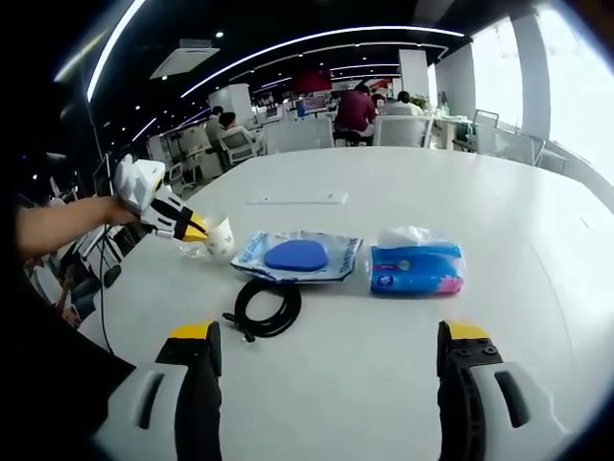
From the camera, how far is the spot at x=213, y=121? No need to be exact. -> about 2587 mm
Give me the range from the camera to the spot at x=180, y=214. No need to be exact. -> about 287 mm
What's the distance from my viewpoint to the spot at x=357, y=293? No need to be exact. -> about 296 mm
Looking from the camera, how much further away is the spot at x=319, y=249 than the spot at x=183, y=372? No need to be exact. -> about 165 mm
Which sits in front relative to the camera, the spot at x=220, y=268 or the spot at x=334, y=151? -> the spot at x=220, y=268
